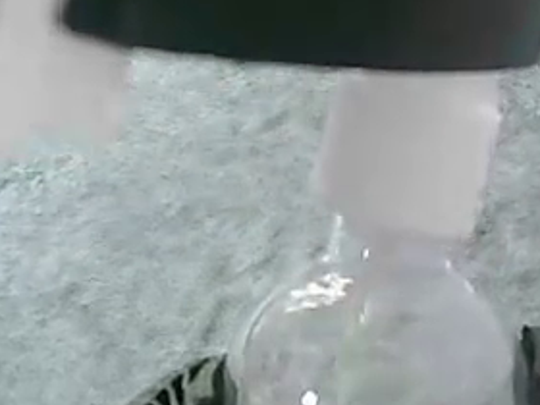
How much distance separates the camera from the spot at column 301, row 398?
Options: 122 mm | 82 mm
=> 122 mm
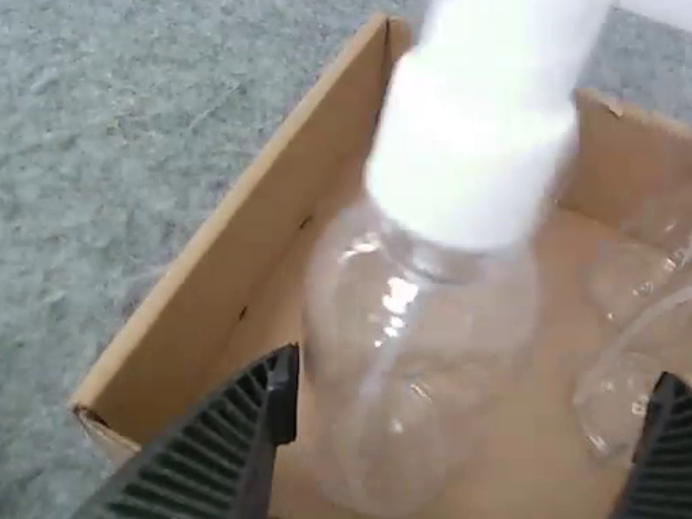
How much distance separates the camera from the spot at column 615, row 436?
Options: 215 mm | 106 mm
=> 215 mm
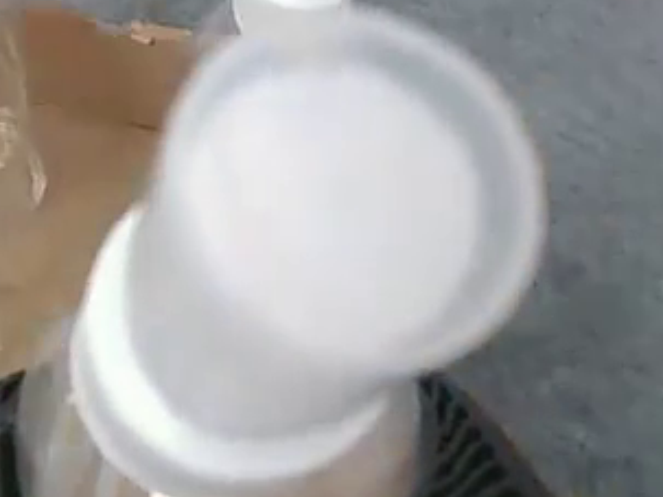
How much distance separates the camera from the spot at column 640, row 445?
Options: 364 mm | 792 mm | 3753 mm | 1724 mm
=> 364 mm
